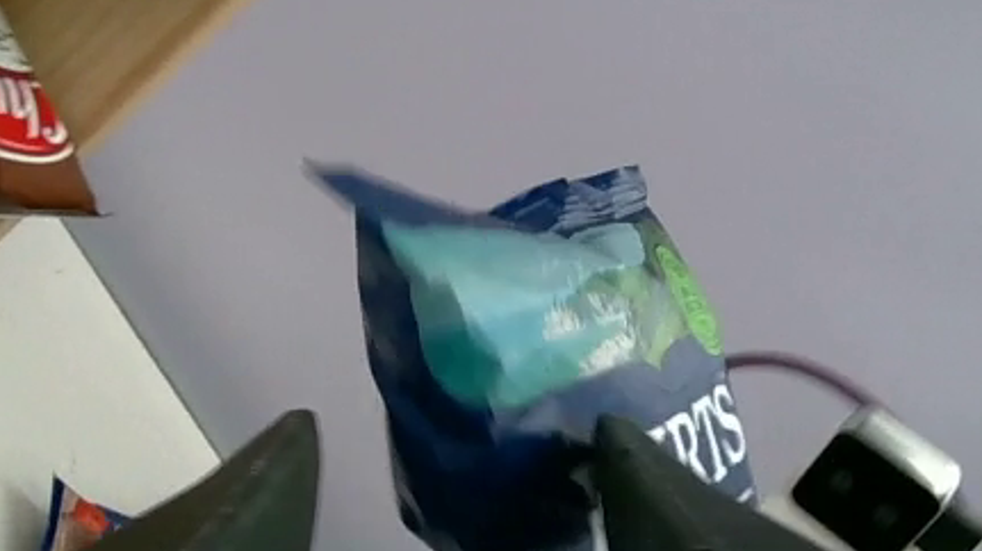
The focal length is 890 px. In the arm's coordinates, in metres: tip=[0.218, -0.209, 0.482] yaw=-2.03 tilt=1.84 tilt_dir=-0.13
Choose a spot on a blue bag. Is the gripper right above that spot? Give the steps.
Blue bag: pixel (547, 313)
Where the gripper would land: (461, 426)
Error right in the picture ≈ -0.006 m (measured parallel to the ground, though from here the point appears right of the landing spot)
Error up in the picture ≈ 0.004 m
Picture right, in the arm's axes = (cos(yaw), sin(yaw)) = (cos(-2.03), sin(-2.03)) = (-0.443, -0.896)
Picture up, in the arm's axes = (-sin(yaw), cos(yaw)) = (0.896, -0.443)
Move = error right × picture right + error up × picture up = -0.006 × (-0.443, -0.896) + 0.004 × (0.896, -0.443) = (0.006, 0.004) m
New position = tip + move = (0.218, -0.209) + (0.006, 0.004) = (0.224, -0.205) m
Distance to move = √(0.006² + 0.004²) = 0.007 m
Lined up (within 0.02 m)? 0.007 < 0.02, so yes
